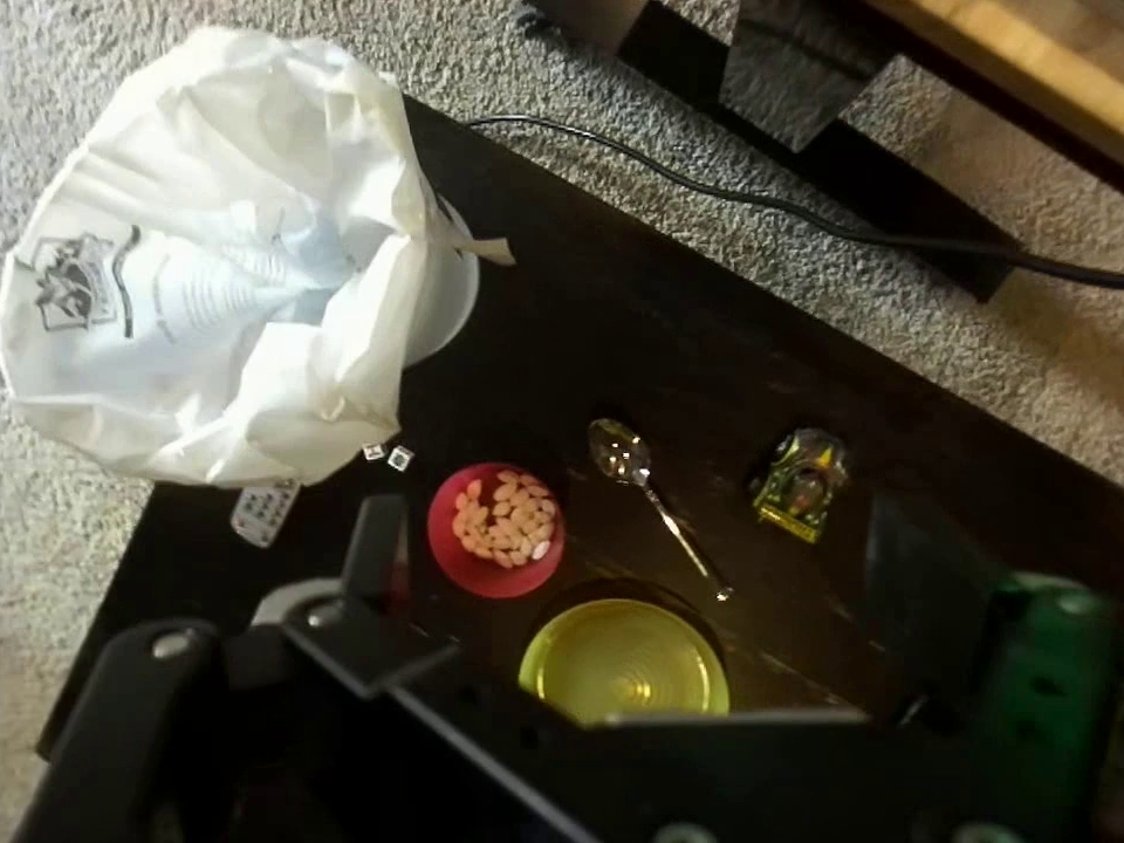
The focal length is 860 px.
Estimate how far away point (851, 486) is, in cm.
71.0
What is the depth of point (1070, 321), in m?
1.04
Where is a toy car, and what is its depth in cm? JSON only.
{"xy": [802, 485], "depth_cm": 70.6}
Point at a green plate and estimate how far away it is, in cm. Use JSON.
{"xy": [624, 657], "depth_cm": 78.4}
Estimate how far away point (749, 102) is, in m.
0.87
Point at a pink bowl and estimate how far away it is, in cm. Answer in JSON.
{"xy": [498, 529], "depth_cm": 79.4}
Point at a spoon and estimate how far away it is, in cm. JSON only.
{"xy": [659, 505], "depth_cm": 75.3}
